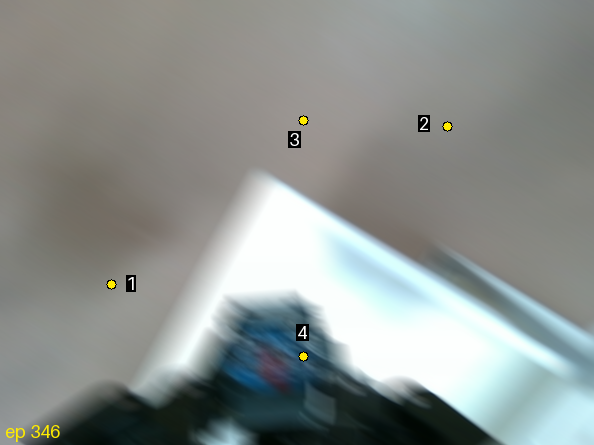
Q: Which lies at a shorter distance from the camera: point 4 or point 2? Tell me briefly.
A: Closer: point 4
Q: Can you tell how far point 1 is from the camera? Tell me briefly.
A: 15.9 inches, roughly.
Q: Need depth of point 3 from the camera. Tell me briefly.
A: It's 14.1 inches away.
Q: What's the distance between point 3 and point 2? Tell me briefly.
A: 5.6 inches or so.
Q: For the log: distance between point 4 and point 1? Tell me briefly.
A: 13.8 inches or so.
